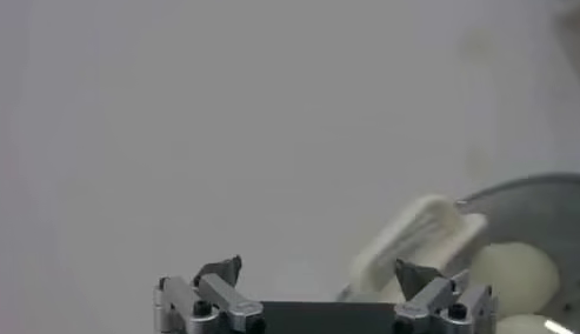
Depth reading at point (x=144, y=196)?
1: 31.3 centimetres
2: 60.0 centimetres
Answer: 2
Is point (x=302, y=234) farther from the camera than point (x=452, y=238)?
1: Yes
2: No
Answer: 1
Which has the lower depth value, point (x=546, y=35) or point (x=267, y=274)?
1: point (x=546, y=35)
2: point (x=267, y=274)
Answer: 2
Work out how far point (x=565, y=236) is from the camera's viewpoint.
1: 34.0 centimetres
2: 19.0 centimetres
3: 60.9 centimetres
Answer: 1
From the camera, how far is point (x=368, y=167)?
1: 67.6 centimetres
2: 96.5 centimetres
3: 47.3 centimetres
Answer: 1
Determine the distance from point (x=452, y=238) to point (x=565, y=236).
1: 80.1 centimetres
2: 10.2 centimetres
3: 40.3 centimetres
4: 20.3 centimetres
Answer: 2
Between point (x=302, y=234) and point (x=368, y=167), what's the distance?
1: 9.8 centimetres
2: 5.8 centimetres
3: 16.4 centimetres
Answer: 3
